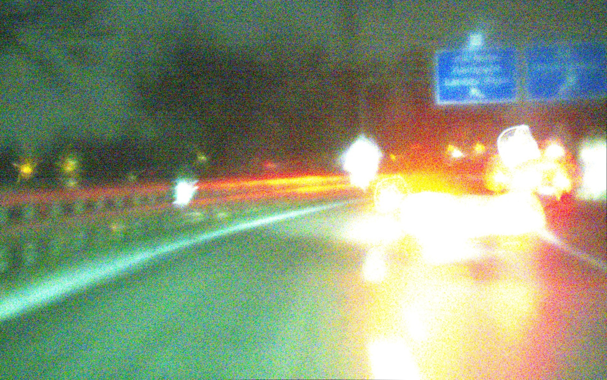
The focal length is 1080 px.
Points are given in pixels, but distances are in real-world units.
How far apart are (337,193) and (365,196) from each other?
161 centimetres

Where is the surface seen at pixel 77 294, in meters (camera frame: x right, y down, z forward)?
(-2.64, 1.26, 12.80)

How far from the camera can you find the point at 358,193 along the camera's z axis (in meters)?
62.0

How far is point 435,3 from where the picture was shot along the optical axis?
198 ft

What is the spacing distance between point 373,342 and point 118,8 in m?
16.2

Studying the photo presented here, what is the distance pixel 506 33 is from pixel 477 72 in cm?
262

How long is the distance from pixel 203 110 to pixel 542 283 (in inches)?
1234

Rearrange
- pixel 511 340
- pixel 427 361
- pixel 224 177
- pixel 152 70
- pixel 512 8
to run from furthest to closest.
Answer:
pixel 512 8 → pixel 224 177 → pixel 152 70 → pixel 511 340 → pixel 427 361

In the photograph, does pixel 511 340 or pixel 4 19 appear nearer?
pixel 511 340

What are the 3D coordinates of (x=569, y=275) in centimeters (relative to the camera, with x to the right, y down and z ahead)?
(362, 119, 1460)

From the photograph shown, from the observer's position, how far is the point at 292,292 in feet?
44.4

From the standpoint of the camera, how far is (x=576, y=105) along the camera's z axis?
59.4m

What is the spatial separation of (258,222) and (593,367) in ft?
69.5

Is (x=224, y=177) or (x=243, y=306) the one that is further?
(x=224, y=177)

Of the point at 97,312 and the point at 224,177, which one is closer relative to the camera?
the point at 97,312

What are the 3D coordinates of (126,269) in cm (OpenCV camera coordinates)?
(-261, 123, 1616)

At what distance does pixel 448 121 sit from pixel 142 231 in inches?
1564

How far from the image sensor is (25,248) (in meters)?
16.6

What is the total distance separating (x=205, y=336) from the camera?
9923mm

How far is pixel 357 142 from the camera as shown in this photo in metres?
62.0

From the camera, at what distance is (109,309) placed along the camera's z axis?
38.0ft

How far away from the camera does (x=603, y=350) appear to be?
9.40 m

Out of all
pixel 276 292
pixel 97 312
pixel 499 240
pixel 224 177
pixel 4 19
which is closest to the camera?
pixel 97 312
